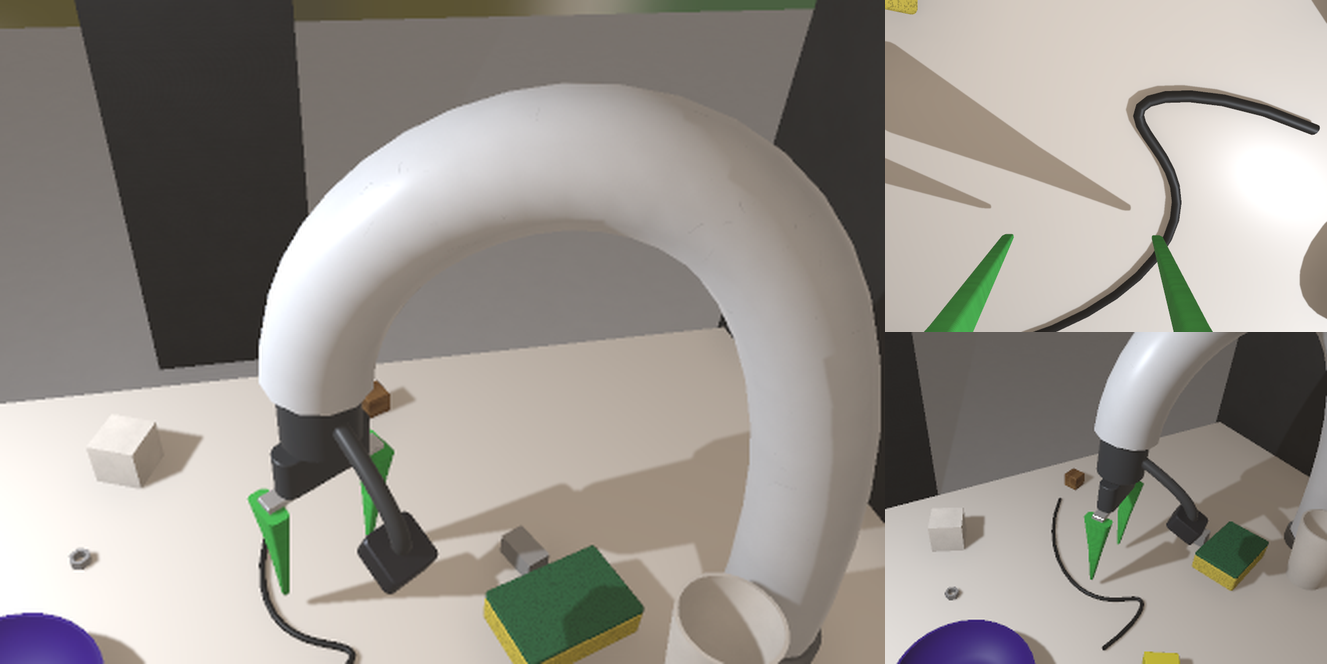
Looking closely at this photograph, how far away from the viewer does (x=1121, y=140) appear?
0.142 metres

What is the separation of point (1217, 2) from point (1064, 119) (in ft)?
0.301

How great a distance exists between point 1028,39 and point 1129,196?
0.102 metres

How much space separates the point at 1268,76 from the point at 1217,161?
51 mm

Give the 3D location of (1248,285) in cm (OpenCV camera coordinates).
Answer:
(10.9, 9.1, 19.0)

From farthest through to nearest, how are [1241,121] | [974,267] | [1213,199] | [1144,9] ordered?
[974,267] → [1213,199] → [1241,121] → [1144,9]

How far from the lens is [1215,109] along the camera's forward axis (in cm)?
13.5

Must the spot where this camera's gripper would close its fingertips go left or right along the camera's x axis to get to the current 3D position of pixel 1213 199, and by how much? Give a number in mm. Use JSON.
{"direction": "right", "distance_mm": 82}

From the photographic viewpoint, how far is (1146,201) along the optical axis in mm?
159

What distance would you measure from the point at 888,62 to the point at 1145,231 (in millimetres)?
172

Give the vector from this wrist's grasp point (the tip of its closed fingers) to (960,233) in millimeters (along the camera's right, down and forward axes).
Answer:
(-85, 4, 21)

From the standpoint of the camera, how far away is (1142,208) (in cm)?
16.1

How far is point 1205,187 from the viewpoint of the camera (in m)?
0.155

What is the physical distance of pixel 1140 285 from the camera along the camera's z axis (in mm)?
190

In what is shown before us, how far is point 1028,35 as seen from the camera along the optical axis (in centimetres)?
11.9

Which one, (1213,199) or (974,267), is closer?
(1213,199)

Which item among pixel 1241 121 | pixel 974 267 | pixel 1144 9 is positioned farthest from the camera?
pixel 974 267

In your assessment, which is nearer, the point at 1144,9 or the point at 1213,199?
the point at 1144,9

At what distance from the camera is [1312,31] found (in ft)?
0.393

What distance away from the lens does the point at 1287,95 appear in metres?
0.132

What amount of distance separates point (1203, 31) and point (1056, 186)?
0.115 meters

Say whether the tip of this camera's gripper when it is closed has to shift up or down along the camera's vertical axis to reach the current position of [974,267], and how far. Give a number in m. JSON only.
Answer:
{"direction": "down", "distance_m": 0.032}

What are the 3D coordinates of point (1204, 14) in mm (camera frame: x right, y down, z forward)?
(46, -71, 116)

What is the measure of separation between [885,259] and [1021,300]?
10.0 centimetres

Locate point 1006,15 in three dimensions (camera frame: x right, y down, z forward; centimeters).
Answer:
(-4.6, -7.0, 11.6)

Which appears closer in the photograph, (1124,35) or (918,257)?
(1124,35)

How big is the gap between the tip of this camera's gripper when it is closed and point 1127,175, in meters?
0.045
